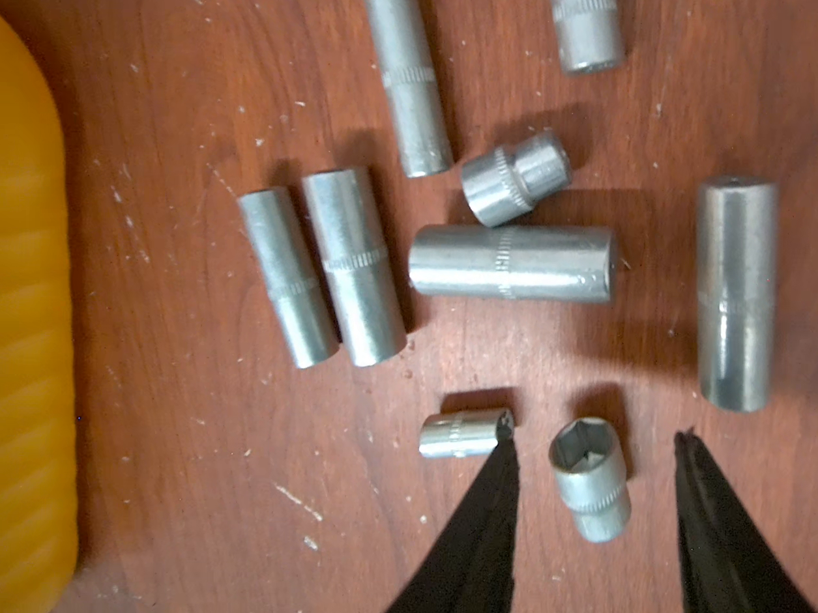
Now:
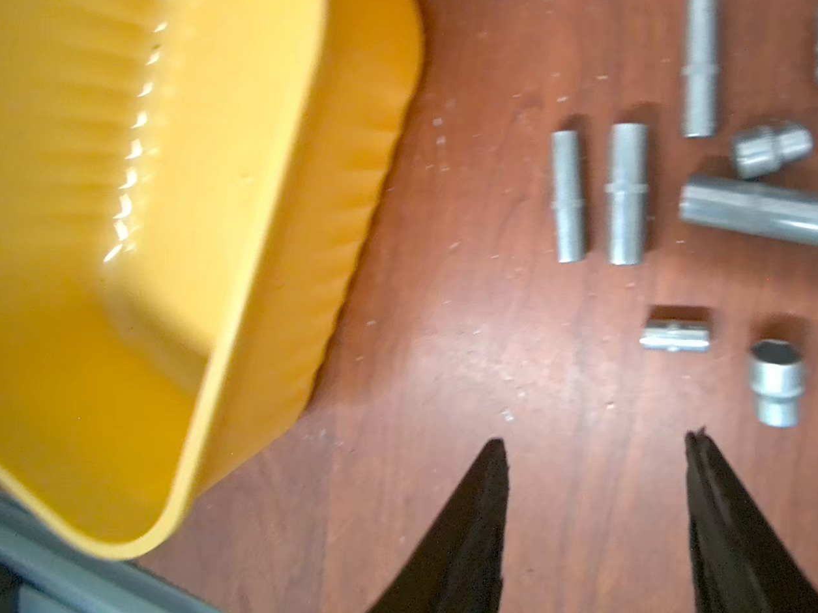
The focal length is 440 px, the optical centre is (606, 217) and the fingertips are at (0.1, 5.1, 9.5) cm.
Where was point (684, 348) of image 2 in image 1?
[472, 452]
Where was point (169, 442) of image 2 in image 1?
out of view
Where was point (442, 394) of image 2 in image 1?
[231, 528]
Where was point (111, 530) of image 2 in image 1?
out of view
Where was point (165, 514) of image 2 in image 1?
out of view
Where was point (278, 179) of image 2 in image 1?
out of view
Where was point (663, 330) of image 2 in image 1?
[446, 431]
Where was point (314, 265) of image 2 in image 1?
out of view
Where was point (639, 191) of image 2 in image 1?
[371, 262]
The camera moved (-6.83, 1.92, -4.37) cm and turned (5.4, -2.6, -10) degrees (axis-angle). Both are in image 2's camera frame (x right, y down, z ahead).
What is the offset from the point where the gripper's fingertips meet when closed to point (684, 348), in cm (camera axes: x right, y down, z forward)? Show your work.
In image 1: (472, 452)
Lens distortion: small
Corrected for the turn = (472, 452) rotated by (-5.4, 2.6, 10) degrees = (443, 477)
Parallax in x = 443 − 684 = -241 px
Pixels from centre = 443 − 606 = -163 px
Depth = (focal length × move right − pixels from centre × move ahead) ÷ parallax = (440 × (-6.83) − (-163) × (-4.37)) ÷ (-241) = (-3005.2 − 712.31) ÷ (-241) = -3717.51 ÷ (-241) = 15.4 cm
Right of the camera ≈ 2.7 cm
Down from the camera ≈ 4.3 cm
Offset = (right, down, depth) − fingertips = (2.7, 4.3, 15.4) − (0.1, 5.1, 9.5) = (2.6, -0.8, 5.9) cm
Between the fingers? no
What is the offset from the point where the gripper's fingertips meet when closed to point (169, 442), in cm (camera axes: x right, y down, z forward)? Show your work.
In image 1: out of view, so can't triangulate
Estimated depth ≈ 19.7 cm
Right of the camera ≈ -19.7 cm
Down from the camera ≈ 9.5 cm
Offset = (right, down, depth) − fingertips = (-19.7, 9.5, 19.7) − (0.1, 5.1, 9.5) = (-19.8, 4.4, 10.2) cm
Between the fingers? no
